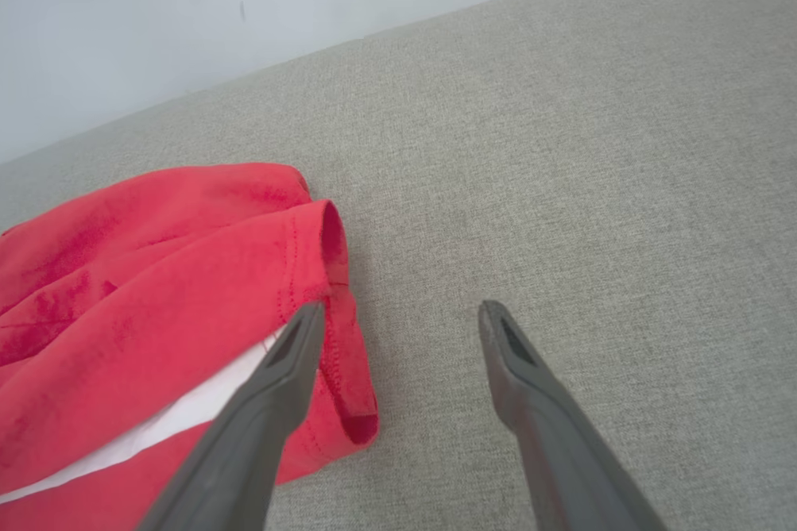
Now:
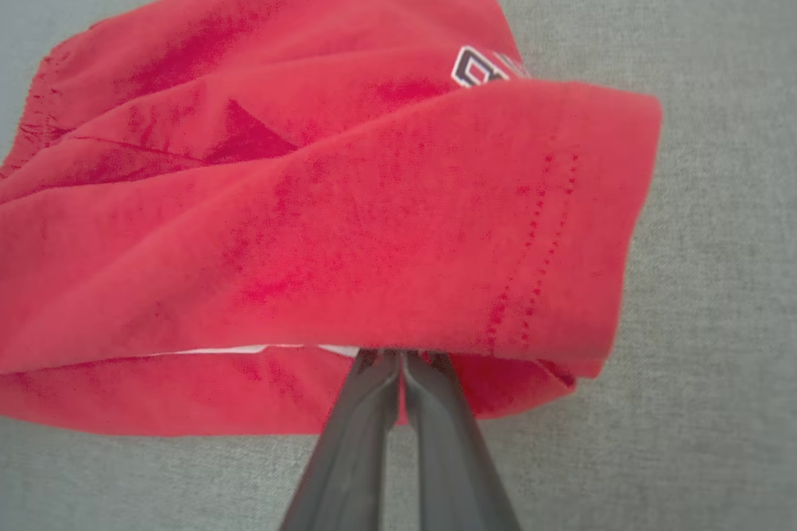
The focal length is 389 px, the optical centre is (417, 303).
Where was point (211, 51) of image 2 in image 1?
[91, 242]
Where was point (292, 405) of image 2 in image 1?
hidden
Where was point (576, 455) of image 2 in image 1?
[390, 492]
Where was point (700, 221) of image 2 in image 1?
[454, 295]
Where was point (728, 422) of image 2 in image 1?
[492, 439]
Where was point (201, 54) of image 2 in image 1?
[84, 245]
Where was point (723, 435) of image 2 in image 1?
[490, 450]
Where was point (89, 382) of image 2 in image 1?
[15, 521]
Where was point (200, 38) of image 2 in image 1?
[82, 234]
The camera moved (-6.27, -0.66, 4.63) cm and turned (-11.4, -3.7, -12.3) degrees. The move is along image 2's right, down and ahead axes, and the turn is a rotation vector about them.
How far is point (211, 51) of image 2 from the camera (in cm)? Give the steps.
Match in image 1: (91, 242)
Lens distortion: too large to triangulate
Depth ≈ 14.9 cm
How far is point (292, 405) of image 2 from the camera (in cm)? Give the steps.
Match in image 1: hidden, so can't triangulate
Depth ≈ 13.5 cm
